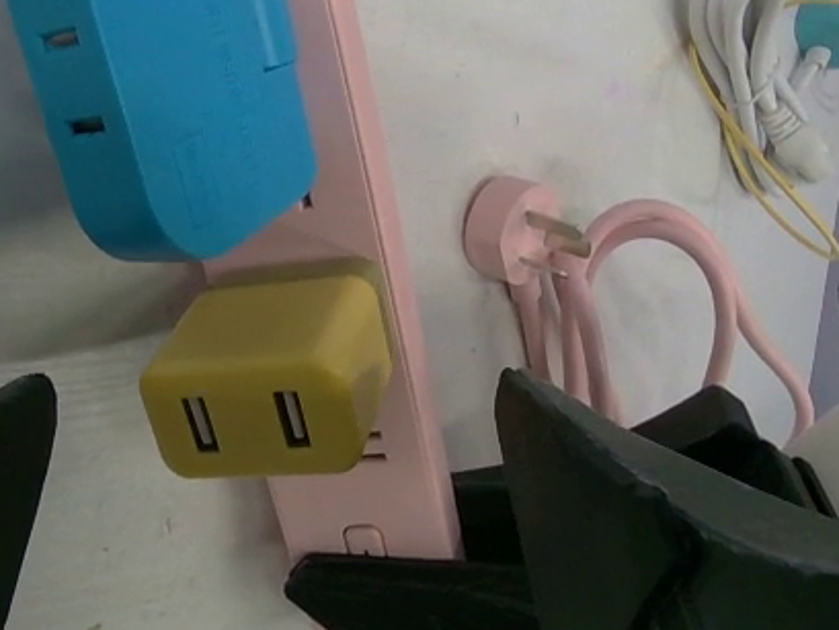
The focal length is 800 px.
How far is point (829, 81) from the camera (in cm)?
55.3
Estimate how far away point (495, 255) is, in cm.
27.2
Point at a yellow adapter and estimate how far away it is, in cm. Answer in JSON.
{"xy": [269, 378], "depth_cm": 13.8}
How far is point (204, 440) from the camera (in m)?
0.15
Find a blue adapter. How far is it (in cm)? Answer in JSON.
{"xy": [150, 11], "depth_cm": 11.6}
